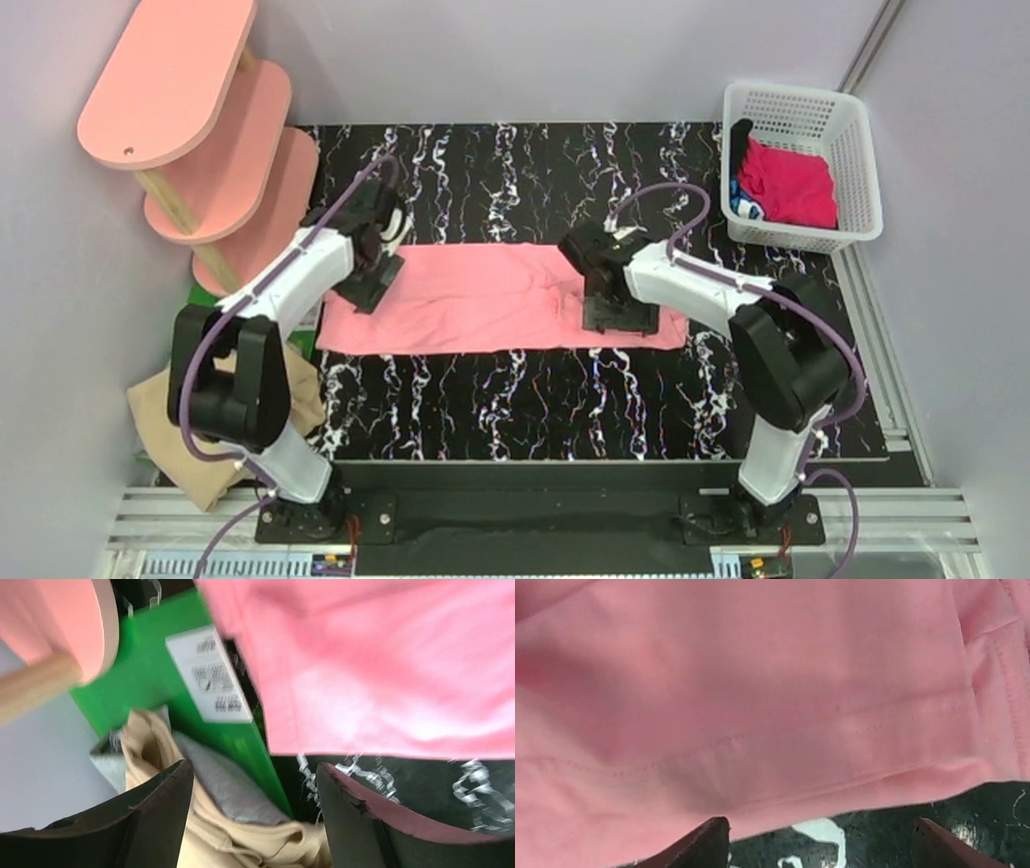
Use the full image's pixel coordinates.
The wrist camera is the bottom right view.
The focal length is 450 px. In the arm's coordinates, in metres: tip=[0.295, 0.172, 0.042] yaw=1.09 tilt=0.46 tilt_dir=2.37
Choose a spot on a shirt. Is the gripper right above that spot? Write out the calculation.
Shirt: at (796, 699)
Going straight down, the gripper lands at: (811, 804)
Offset right in the picture ≈ -0.004 m
Offset up in the picture ≈ 0.040 m
Picture right, in the arm's axes = (cos(yaw), sin(yaw)) = (cos(1.09), sin(1.09)) = (0.462, 0.887)
Picture up, in the arm's axes = (-sin(yaw), cos(yaw)) = (-0.887, 0.462)
Move = offset right · picture right + offset up · picture up = -0.004 · (0.462, 0.887) + 0.040 · (-0.887, 0.462) = (-0.037, 0.015) m
Goal = tip + move = (0.295, 0.172) + (-0.037, 0.015) = (0.258, 0.187) m
Length of the move = √((-0.037)² + 0.015²) = 0.040 m
Lined up (within 0.02 m)? 0.040 ≥ 0.02, so no
